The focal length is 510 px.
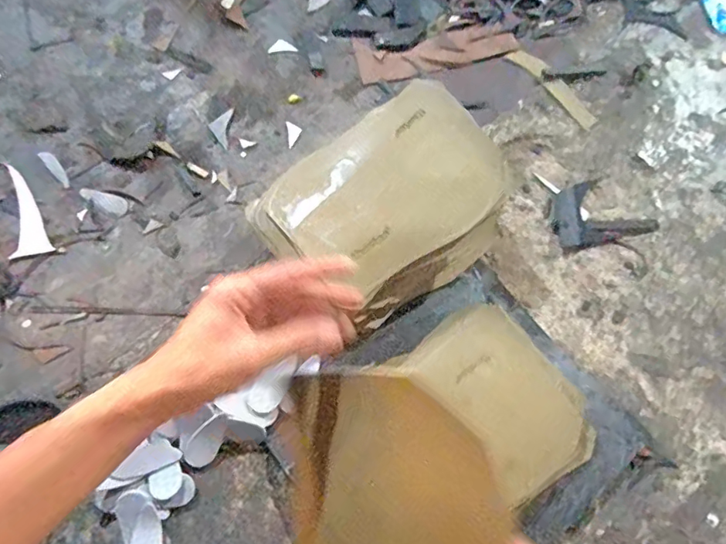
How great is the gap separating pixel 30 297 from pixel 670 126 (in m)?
0.92

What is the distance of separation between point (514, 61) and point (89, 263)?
0.68 m

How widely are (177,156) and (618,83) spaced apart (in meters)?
0.67

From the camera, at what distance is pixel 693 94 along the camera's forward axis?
762mm

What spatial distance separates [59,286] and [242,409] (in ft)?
1.03

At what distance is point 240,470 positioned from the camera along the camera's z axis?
0.55 m

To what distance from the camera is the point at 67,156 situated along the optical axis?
72.8 centimetres

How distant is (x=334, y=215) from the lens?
0.54 m

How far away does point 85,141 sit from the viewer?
2.419 feet

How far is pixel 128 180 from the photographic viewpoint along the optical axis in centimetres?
73.1

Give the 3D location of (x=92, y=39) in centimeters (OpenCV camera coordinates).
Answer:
(-42.0, -36.2, 78.6)

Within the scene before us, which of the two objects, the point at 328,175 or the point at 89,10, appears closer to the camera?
the point at 328,175

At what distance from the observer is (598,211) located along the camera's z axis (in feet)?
2.27

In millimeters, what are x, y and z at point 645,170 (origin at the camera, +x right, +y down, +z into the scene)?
(400, -144, 716)

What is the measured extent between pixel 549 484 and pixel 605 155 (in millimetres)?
459

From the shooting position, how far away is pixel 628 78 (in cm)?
76.1

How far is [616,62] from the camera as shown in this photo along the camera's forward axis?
2.513ft

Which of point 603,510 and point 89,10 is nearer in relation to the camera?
point 603,510

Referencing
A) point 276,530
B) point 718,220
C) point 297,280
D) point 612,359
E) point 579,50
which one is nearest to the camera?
point 297,280

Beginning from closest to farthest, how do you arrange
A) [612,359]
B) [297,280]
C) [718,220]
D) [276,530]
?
[297,280] < [276,530] < [612,359] < [718,220]

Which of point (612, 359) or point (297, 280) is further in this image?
point (612, 359)

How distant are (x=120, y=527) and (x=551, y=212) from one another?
0.64 m

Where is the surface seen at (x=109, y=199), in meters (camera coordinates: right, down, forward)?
(-0.362, -0.103, 0.721)
